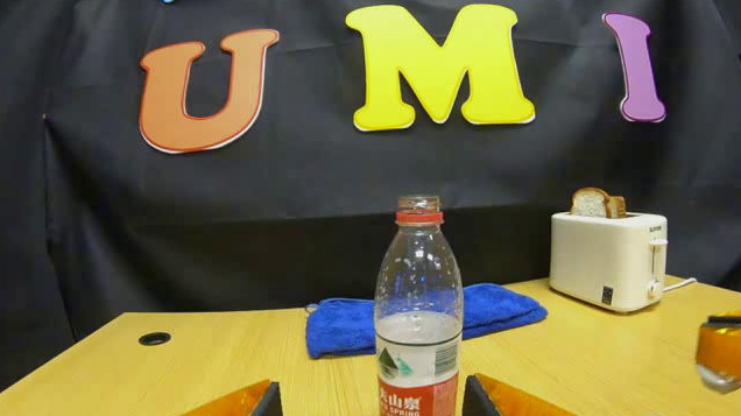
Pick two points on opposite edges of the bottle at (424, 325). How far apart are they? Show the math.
Physical span: about 5.4 cm
Endpoints: (375, 325), (461, 325)
Apparent span = 461 - 375 = 86 px
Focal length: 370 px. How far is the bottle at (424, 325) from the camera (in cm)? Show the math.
Depth = focal length * physical span / apparent span = 370 * 5.4 / 86 = 23.2 cm
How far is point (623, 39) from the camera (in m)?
0.581
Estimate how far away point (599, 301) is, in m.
0.494
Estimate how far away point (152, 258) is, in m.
0.600
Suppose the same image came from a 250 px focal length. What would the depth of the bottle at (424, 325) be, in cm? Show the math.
Depth = focal length * physical span / apparent span = 250 * 5.4 / 86 = 15.7 cm
